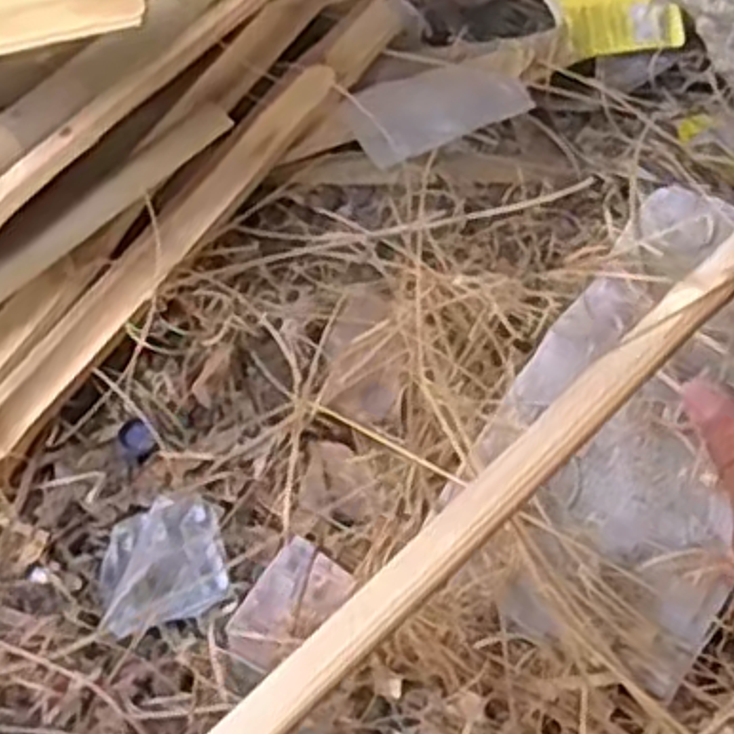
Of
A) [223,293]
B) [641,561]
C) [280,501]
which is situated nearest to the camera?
[641,561]

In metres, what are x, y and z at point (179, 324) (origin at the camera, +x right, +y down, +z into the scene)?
(-0.146, -0.033, 0.853)

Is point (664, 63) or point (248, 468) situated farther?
point (664, 63)

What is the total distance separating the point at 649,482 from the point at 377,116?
0.392 meters

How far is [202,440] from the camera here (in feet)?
2.698

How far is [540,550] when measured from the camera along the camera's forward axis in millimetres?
692

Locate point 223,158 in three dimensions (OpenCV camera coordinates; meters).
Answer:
(-0.114, -0.166, 0.874)

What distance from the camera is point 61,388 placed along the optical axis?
810mm

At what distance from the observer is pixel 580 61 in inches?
38.42

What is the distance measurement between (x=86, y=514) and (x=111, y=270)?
18.4 centimetres

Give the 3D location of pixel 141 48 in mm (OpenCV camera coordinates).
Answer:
(-168, -239, 824)

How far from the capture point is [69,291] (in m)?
0.823

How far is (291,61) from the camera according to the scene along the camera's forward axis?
91.5 cm

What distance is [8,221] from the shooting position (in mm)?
782

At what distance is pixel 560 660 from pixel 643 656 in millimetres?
55

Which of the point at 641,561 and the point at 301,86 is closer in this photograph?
the point at 641,561

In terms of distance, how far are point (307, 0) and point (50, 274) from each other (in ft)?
1.031

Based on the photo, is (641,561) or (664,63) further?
(664,63)

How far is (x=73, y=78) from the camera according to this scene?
818 millimetres

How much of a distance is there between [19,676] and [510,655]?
0.333 meters

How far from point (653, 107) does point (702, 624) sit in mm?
512

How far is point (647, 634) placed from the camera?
27.47 inches

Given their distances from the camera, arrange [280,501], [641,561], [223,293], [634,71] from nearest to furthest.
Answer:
1. [641,561]
2. [280,501]
3. [223,293]
4. [634,71]
